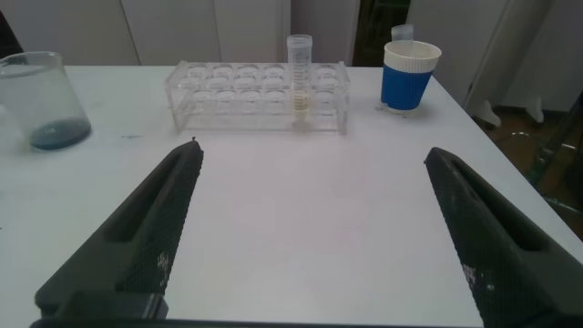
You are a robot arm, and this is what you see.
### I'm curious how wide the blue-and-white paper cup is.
64 mm.

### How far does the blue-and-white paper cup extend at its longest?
101 mm.

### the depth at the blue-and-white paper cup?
433 mm.

